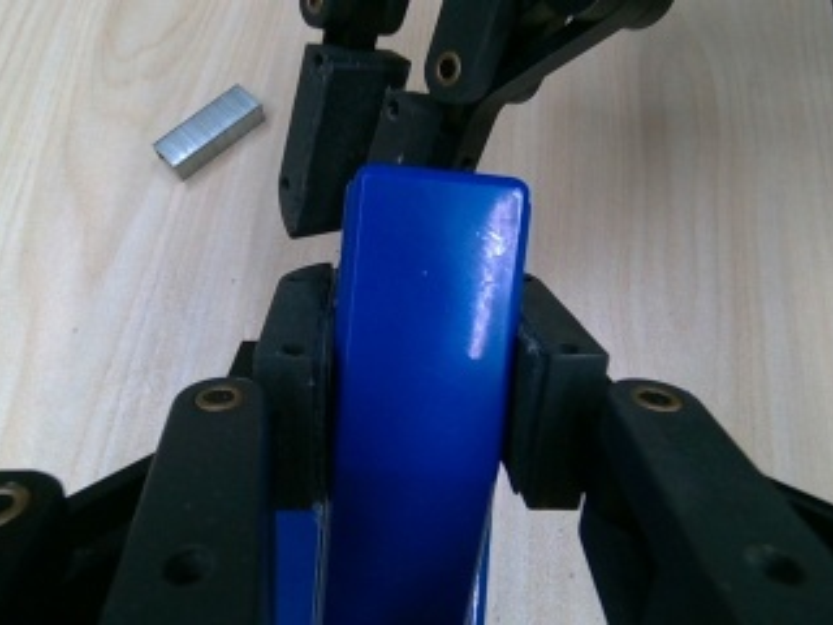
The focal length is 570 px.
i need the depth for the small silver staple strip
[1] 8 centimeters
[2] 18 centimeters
2
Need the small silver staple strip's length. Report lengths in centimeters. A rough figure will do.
4 centimeters
